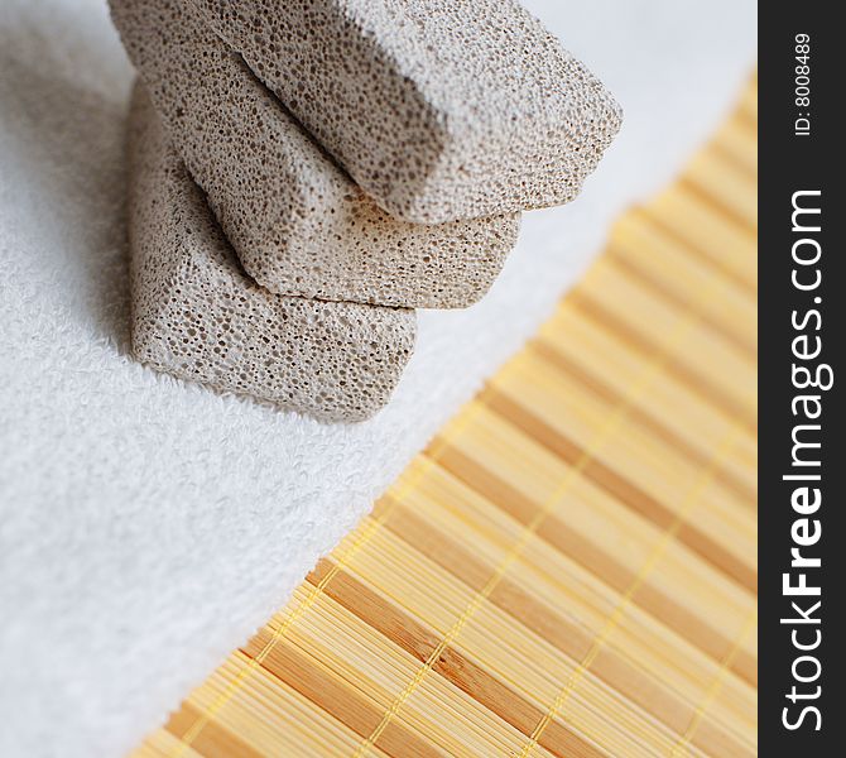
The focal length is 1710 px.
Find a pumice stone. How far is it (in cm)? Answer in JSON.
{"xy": [240, 311], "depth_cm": 30.5}
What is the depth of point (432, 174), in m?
0.28
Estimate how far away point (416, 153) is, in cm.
28.2
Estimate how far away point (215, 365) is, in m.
0.31
